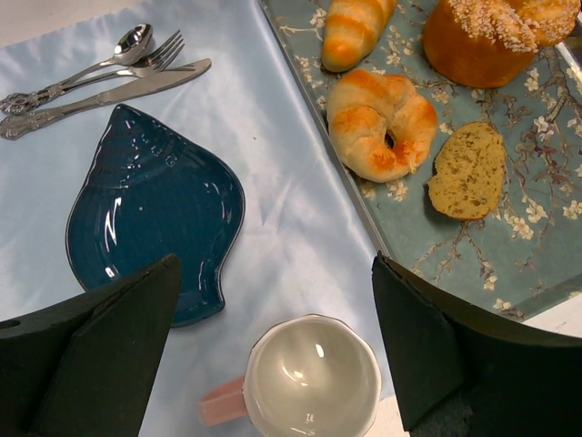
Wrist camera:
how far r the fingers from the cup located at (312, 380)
Distance from the fingertips to the cup located at (312, 380): 19.9 centimeters.
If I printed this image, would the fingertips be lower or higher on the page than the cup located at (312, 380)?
In the image, the fingertips appear higher than the cup located at (312, 380).
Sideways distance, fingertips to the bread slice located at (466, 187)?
In the left-right direction, the bread slice located at (466, 187) is displaced from the claw by 16.3 centimeters to the right.
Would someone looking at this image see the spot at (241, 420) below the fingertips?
Yes.
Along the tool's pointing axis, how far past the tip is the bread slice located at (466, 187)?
Along the gripper's pointing direction, the bread slice located at (466, 187) lies ahead of the fingertips by 14.7 centimeters.
